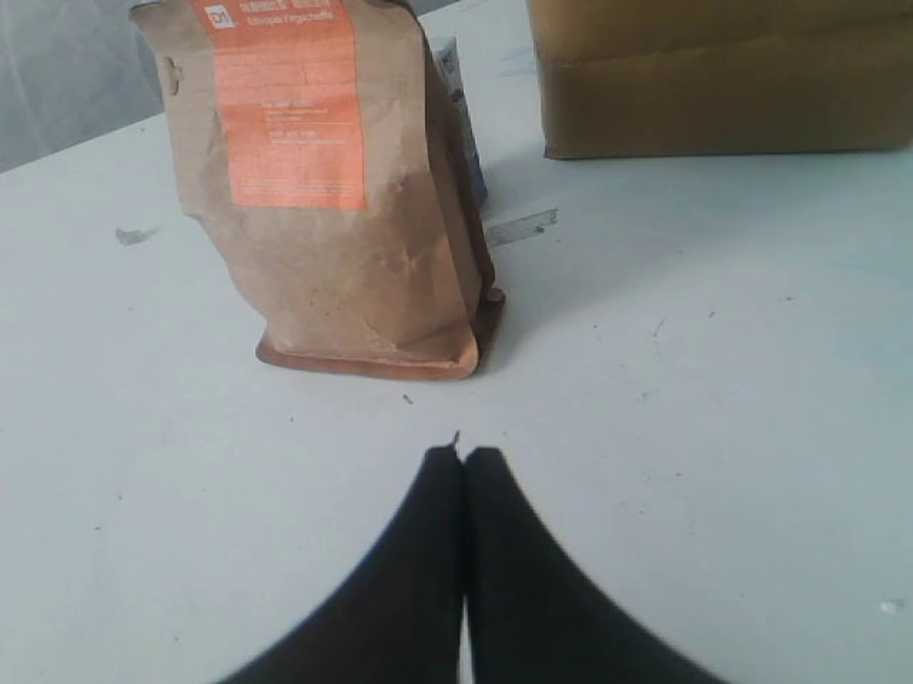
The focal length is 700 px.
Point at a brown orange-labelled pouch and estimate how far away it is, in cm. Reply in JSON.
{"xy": [321, 167], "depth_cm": 27.5}
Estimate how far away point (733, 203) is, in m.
0.396
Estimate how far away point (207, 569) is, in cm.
27.6
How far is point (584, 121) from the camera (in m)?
0.410
